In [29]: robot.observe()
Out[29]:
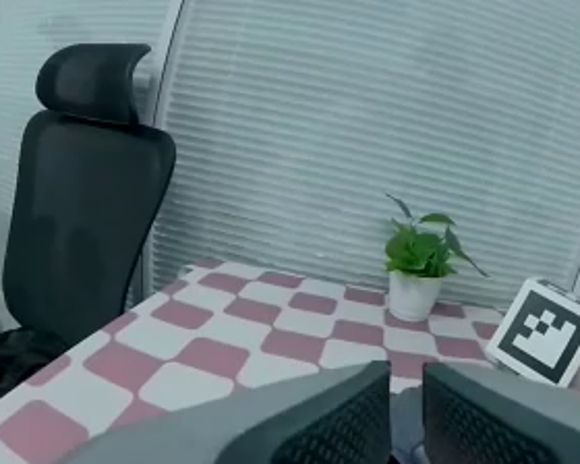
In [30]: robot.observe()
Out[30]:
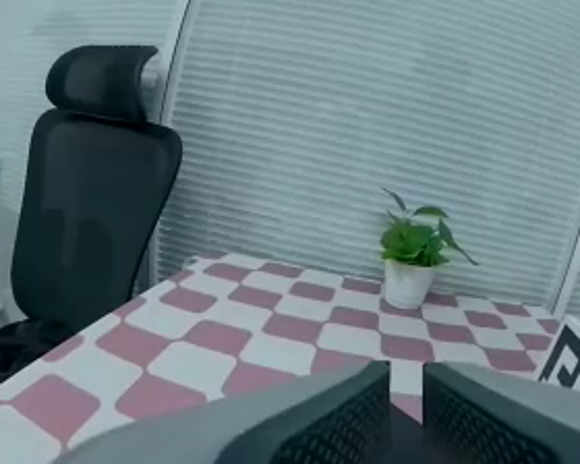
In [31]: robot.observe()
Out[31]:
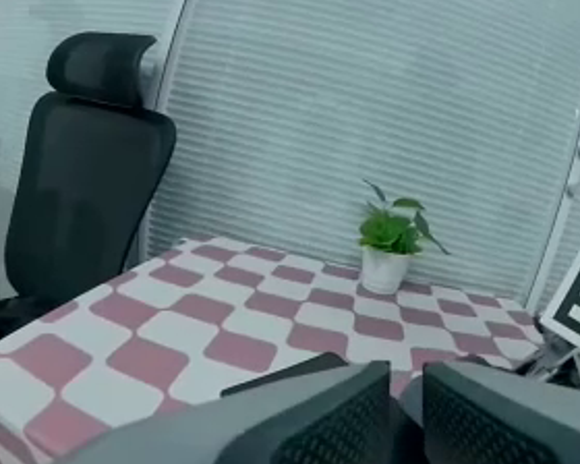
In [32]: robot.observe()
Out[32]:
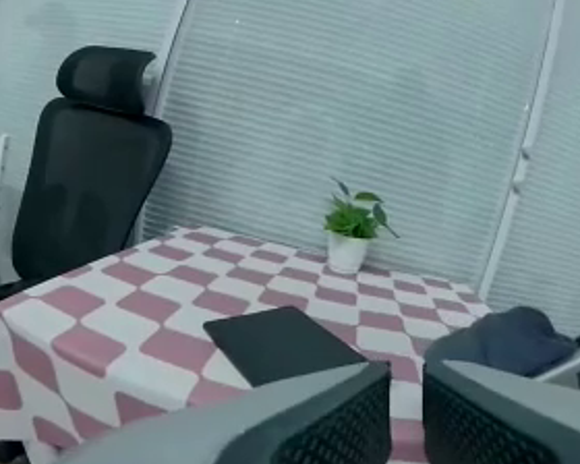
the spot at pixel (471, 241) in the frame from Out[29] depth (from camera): 61.2 cm
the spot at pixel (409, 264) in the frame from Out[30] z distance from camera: 56.5 cm
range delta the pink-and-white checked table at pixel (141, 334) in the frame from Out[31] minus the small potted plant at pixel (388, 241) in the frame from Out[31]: -19.9 cm
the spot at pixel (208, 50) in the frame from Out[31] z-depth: 77.1 cm
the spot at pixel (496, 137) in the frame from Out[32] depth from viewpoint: 73.4 cm
